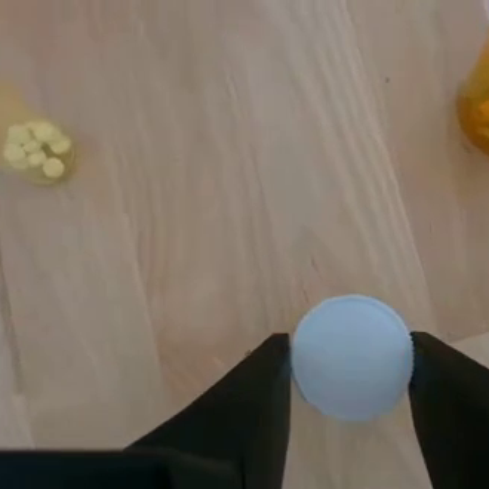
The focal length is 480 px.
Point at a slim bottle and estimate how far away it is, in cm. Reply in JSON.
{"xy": [351, 356], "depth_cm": 9.9}
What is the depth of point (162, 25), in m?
0.173
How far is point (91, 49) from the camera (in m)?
0.172
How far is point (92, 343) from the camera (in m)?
0.160
